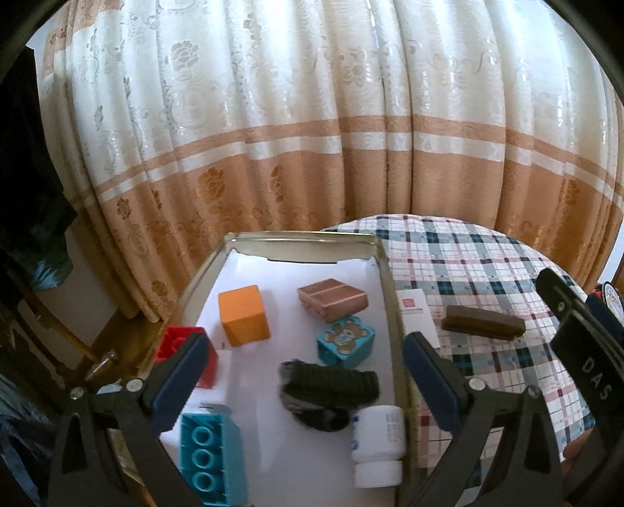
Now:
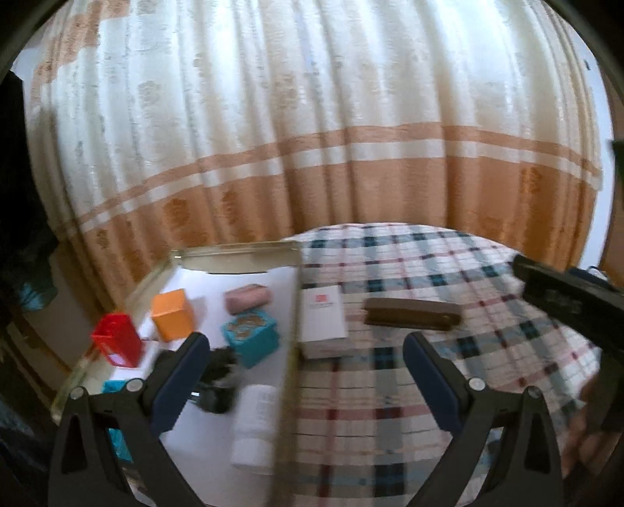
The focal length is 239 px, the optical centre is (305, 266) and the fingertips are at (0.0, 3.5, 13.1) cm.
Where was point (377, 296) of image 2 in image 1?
[450, 300]
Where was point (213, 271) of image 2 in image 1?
[274, 258]
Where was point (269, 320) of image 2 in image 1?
[369, 330]
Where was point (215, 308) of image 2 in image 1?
[288, 306]
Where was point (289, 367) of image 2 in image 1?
[401, 383]
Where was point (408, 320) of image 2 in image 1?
[479, 328]
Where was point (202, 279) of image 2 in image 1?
[262, 266]
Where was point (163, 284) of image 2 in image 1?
[218, 272]
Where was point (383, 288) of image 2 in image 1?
[452, 292]
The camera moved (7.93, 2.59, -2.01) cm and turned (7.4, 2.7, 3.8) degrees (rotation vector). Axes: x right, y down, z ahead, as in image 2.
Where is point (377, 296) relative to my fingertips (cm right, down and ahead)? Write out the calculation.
Match in image 1: (450, 300)
Lens distortion: too large to triangulate
Estimated depth ≈ 26.5 cm
Right of the camera ≈ 8.4 cm
Down from the camera ≈ 3.4 cm
Offset = (right, down, depth) − fingertips = (8.4, 3.4, 26.5) − (0.0, 3.5, 13.1) = (8.4, -0.1, 13.4) cm
Between the fingers? no
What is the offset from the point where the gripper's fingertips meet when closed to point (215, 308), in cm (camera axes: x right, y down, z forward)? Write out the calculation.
Match in image 1: (288, 306)
Lens distortion: too large to triangulate
Estimated depth ≈ 26.7 cm
Right of the camera ≈ -10.6 cm
Down from the camera ≈ 5.0 cm
Offset = (right, down, depth) − fingertips = (-10.6, 5.0, 26.7) − (0.0, 3.5, 13.1) = (-10.6, 1.5, 13.6) cm
Between the fingers? no
